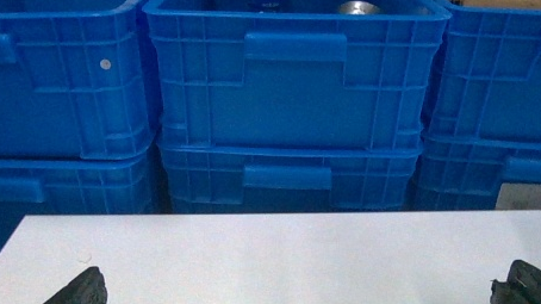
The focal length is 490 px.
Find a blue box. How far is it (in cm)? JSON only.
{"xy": [310, 78], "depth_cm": 51.5}
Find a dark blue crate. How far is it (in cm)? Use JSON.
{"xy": [524, 75], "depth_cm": 54.5}
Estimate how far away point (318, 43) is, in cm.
47.9
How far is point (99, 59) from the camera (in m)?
0.472
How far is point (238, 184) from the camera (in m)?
0.586
